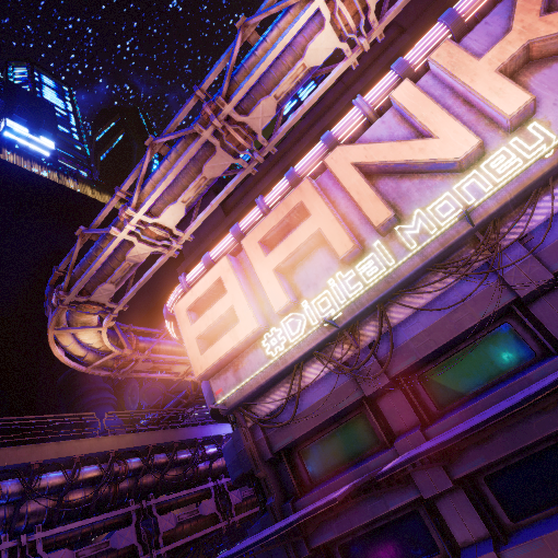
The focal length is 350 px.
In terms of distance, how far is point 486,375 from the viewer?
933cm

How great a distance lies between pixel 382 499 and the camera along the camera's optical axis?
371 inches

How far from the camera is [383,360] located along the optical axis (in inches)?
411

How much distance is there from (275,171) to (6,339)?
7585cm

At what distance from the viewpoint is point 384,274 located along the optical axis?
945 centimetres

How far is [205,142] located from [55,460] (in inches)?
542

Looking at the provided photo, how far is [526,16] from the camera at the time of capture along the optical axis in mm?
8875

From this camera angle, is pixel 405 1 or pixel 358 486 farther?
pixel 405 1

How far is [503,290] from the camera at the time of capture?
903 cm

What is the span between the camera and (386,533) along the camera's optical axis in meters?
9.74

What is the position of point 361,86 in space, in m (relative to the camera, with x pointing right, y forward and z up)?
(3.62, 15.50, 8.24)

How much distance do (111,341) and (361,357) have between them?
14.8m

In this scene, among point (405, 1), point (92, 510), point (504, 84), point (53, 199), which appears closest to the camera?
point (504, 84)

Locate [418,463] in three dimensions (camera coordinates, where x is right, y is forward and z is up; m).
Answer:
(3.80, 9.01, -5.01)

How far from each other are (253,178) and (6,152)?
227ft

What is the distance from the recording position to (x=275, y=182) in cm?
1751

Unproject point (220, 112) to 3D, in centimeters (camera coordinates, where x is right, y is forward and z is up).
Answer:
(-183, 1168, 530)

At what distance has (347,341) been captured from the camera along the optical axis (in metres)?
11.0

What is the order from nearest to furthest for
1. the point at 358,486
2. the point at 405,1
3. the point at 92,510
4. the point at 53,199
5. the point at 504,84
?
the point at 358,486 → the point at 504,84 → the point at 405,1 → the point at 92,510 → the point at 53,199

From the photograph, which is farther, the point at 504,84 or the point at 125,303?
the point at 125,303

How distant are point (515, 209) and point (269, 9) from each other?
9.25 m

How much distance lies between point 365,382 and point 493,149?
733 centimetres

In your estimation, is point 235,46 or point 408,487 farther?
point 235,46
